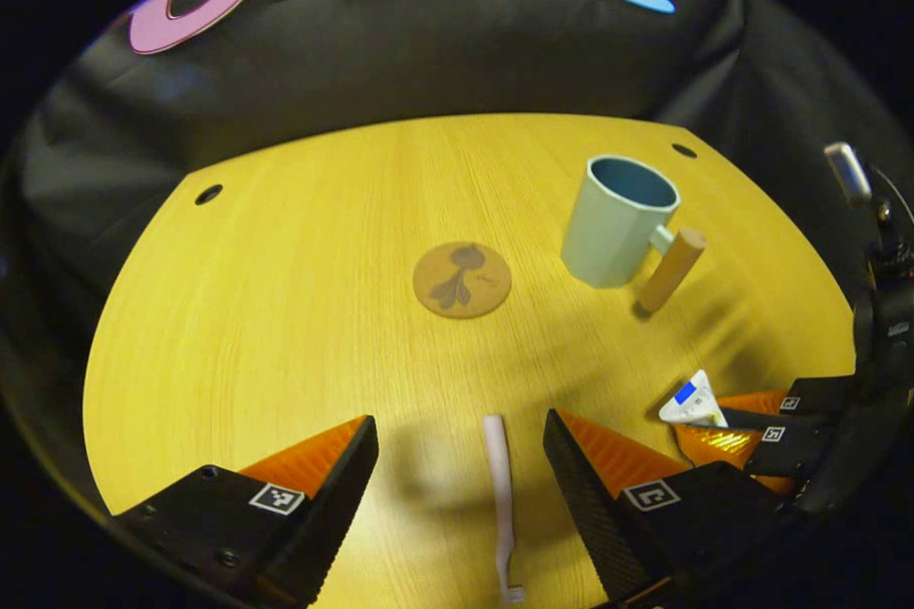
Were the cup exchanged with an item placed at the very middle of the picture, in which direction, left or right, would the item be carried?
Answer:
right
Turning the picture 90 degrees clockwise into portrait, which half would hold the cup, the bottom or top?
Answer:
bottom
